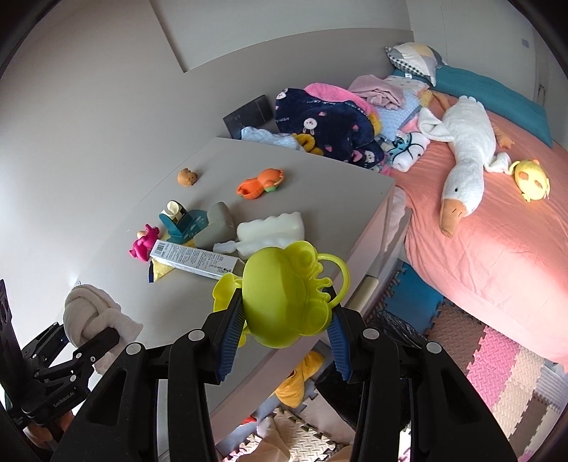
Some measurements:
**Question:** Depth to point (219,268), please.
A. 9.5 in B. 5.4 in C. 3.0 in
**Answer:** A.

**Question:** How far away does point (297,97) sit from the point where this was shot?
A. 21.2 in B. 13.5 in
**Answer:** A.

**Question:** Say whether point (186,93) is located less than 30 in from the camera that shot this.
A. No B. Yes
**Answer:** B.

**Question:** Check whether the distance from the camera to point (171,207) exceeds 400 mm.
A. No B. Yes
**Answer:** A.

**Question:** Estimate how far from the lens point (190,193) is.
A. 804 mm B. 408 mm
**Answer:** B.

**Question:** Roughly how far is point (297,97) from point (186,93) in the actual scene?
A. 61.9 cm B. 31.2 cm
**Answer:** B.

